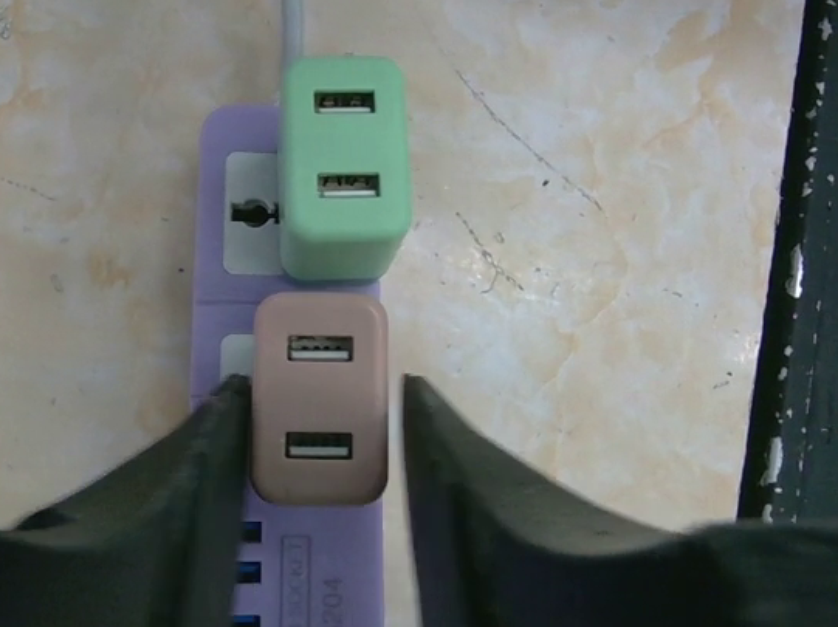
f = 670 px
**Question:** how far do I still have to push forward to be even with the teal plug
(A) 0.2 inches (B) 1.1 inches (C) 0.5 inches
**Answer:** B

**Question:** Tell me if the tool tip is pointed at the teal plug with no more than 0.7 inches of miss.
(A) No (B) Yes
**Answer:** A

